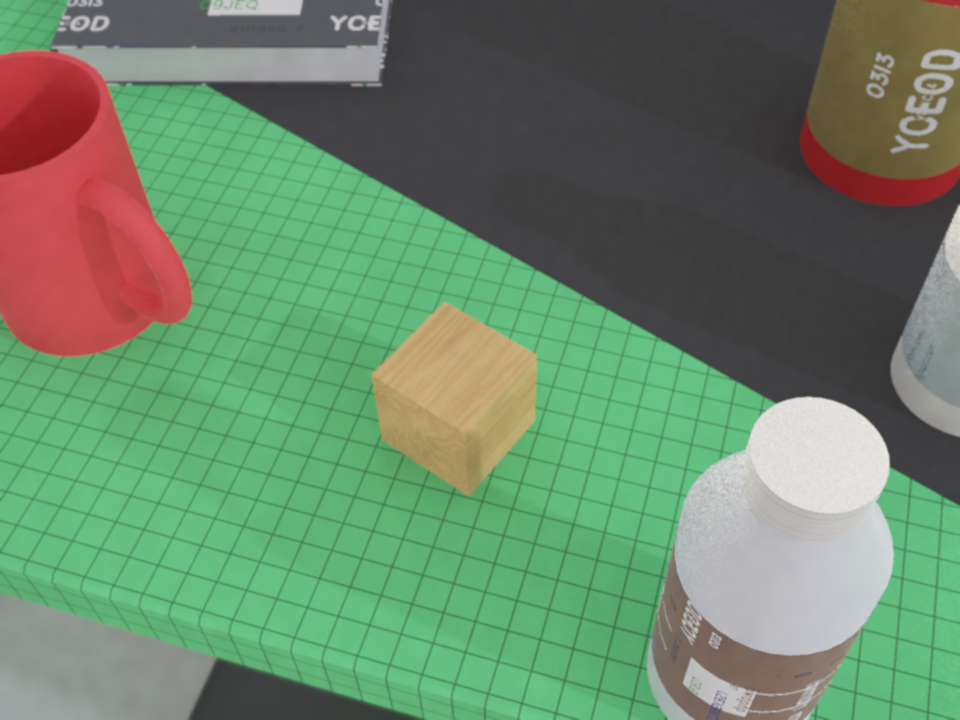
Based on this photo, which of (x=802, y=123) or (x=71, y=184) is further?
(x=802, y=123)

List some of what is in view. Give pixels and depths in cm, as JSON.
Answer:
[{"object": "block", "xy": [456, 397], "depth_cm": 36.2}, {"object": "bottle", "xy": [773, 568], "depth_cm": 25.6}]

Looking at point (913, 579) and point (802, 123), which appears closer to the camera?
point (913, 579)

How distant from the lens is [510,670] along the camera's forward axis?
0.347 metres

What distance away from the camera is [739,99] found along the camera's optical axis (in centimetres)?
50.5

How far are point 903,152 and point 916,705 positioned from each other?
21.4 centimetres

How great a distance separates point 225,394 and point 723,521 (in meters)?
0.213

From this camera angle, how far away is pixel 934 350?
14.83 inches

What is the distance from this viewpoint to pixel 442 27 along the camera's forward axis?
0.542 m

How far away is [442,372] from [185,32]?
0.239 m

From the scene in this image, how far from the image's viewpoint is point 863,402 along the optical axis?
0.404 metres

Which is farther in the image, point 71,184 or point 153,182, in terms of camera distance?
point 153,182

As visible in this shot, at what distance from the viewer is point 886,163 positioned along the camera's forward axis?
0.447 meters

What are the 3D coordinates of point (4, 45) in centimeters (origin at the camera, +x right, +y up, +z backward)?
(-22.8, 15.1, -54.1)

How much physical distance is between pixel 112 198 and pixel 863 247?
285 mm

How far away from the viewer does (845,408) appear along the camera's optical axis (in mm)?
255

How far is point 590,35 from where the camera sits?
0.535 metres

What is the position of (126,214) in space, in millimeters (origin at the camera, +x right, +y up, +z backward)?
(-114, 47, -363)
